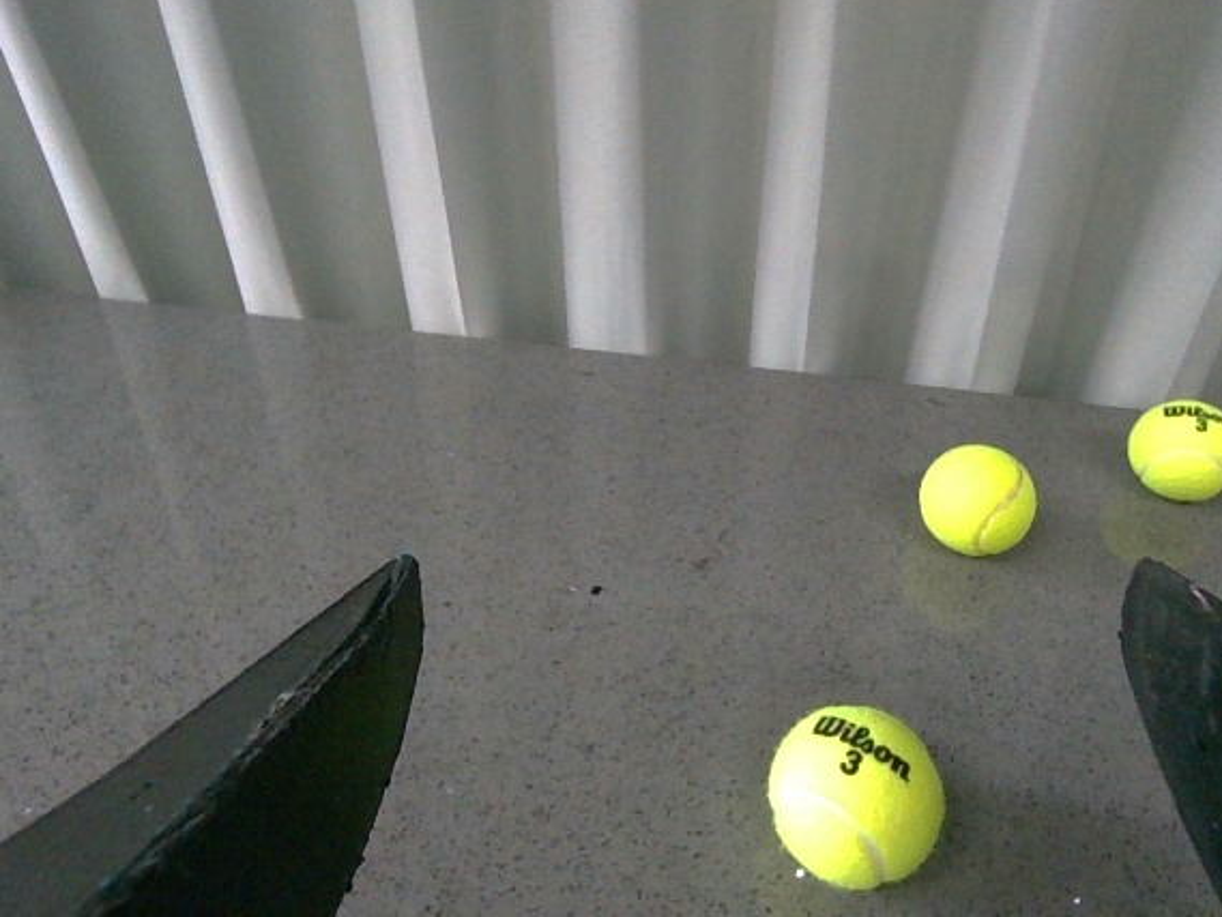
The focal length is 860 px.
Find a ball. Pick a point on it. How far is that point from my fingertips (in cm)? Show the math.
Where the fingertips would meet: at (761, 595), depth ≈ 10.2 cm
Ball: at (855, 793), depth ≈ 32.1 cm
Forward = object depth − fingertip depth = 32.1 − 10.2 = 21.9 cm
Right of the fingertips ≈ 5.5 cm
Down from the fingertips ≈ 12.1 cm
Total distance = √(forward² + right² + down²) = √(21.9² + 5.5² + 12.1²) = 25.6 cm
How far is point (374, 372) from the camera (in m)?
0.684
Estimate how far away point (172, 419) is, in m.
0.615
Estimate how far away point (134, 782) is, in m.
0.064
